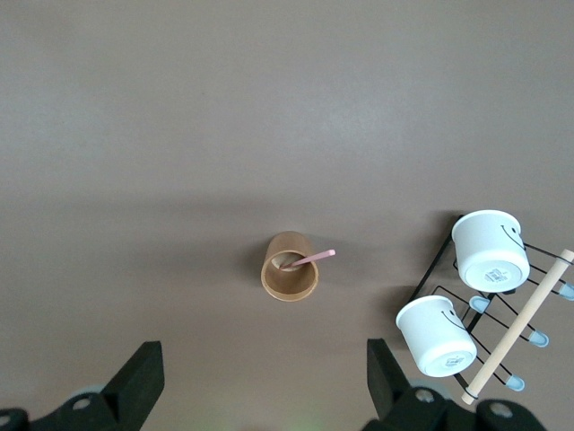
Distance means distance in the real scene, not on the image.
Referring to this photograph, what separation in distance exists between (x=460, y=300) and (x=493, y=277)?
170 millimetres

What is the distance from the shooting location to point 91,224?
0.619 meters

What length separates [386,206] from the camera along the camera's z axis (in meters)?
0.607

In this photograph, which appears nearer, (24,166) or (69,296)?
(24,166)

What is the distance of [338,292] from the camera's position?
2.090 feet

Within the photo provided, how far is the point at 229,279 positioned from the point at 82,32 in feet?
1.570

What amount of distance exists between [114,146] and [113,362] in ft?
1.353

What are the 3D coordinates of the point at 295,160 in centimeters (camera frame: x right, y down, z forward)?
(1.1, -9.7, 59.4)

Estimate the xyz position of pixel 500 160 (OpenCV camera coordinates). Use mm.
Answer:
(362, -97, 588)

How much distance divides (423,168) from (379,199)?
0.091 m

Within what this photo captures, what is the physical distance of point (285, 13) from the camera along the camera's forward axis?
0.551 metres

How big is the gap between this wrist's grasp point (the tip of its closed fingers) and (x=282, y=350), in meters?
0.533

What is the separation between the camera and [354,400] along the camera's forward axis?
2.223ft

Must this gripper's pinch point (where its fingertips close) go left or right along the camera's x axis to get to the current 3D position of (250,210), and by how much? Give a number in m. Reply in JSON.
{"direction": "left", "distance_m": 0.056}

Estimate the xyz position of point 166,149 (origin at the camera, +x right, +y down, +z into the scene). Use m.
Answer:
(-0.210, -0.116, 0.594)

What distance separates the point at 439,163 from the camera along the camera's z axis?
59.1cm

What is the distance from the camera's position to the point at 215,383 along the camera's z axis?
26.60 inches

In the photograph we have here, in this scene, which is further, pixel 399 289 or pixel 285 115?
pixel 399 289

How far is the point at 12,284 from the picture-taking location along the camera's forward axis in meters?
0.642

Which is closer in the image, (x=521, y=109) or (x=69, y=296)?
(x=521, y=109)

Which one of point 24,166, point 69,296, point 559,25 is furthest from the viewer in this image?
point 69,296

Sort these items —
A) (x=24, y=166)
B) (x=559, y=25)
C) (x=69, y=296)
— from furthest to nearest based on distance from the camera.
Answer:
(x=69, y=296) > (x=24, y=166) > (x=559, y=25)

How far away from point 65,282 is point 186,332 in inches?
9.55

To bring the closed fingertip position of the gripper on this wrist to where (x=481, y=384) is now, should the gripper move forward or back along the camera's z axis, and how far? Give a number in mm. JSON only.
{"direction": "forward", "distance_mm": 317}

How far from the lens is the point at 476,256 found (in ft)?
1.536

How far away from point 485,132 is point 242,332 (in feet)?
1.830

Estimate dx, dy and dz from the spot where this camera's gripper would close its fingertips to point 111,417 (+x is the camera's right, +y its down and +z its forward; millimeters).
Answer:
(-39, -4, -68)
